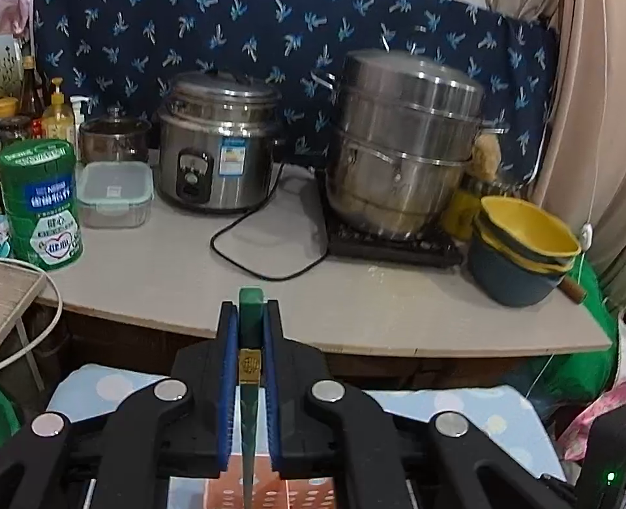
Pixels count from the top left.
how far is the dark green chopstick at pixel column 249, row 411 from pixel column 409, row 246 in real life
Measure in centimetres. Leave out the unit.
66.2
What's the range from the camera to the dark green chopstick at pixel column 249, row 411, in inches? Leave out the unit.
5.0
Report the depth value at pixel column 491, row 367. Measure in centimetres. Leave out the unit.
83.0
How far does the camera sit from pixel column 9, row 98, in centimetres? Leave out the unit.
73.6
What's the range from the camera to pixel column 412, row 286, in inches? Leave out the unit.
28.6
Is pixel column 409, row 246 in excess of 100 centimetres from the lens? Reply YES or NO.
NO.
